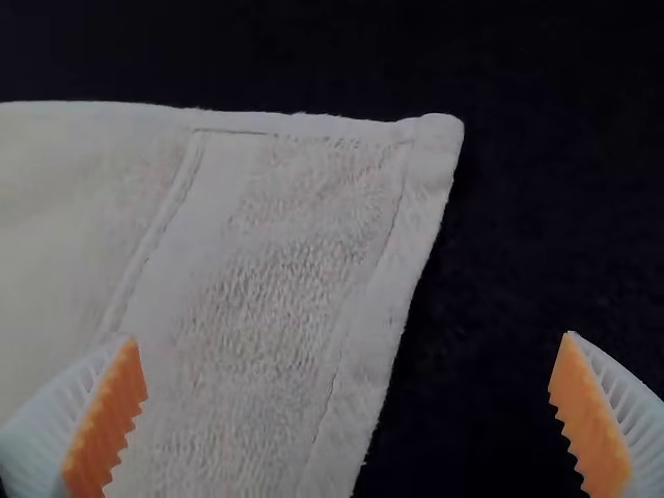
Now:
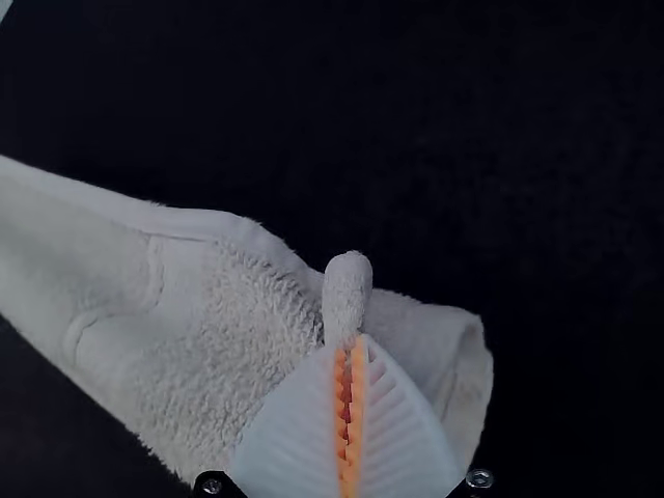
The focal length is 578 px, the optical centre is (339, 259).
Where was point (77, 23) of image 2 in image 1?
out of view
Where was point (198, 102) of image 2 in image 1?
out of view
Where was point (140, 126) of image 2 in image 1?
out of view
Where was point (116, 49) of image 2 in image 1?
out of view
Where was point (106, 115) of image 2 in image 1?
out of view
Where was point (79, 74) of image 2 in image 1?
out of view
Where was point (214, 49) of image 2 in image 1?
out of view
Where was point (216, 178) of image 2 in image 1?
out of view
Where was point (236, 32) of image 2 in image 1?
out of view
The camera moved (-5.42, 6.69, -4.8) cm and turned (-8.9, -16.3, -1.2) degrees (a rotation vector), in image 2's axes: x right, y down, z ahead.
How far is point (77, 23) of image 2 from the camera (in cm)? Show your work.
Match in image 1: out of view, so can't triangulate
Depth ≈ 40.2 cm
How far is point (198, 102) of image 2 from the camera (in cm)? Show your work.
Match in image 1: out of view, so can't triangulate
Depth ≈ 28.8 cm
